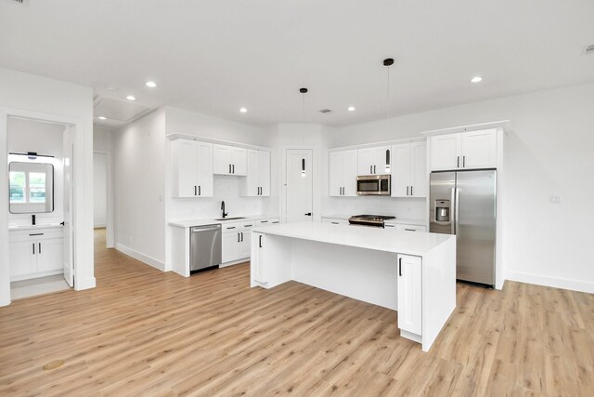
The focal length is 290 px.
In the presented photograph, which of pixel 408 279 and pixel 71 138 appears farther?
pixel 71 138

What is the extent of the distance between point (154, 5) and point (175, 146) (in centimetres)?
289

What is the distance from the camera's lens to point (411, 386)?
2098mm

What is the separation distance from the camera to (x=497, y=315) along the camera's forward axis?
3.27 metres

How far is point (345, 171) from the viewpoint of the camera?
618cm

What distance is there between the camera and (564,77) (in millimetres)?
3773

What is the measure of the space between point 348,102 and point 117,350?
178 inches

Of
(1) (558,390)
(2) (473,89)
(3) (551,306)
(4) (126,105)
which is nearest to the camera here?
(1) (558,390)

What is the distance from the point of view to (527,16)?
246 centimetres

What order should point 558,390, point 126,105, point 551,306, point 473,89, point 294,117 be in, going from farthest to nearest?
point 294,117
point 126,105
point 473,89
point 551,306
point 558,390

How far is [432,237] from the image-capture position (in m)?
3.25

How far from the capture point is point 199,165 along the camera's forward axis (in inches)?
206

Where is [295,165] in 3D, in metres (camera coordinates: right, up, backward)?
(-0.03, 0.74, -6.30)

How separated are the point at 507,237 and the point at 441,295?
2.56 metres

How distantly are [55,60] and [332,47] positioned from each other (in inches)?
125

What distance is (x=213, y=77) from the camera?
380cm

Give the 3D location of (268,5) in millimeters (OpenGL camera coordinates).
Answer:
(-231, 1574, -2328)

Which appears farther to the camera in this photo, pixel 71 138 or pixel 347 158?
pixel 347 158

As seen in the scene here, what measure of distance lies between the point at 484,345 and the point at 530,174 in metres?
3.09

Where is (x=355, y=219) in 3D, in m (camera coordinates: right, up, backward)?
(1.14, -0.41, -5.54)

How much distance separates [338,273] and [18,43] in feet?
14.3

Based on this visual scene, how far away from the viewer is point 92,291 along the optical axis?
406 cm

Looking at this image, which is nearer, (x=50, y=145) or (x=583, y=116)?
(x=583, y=116)
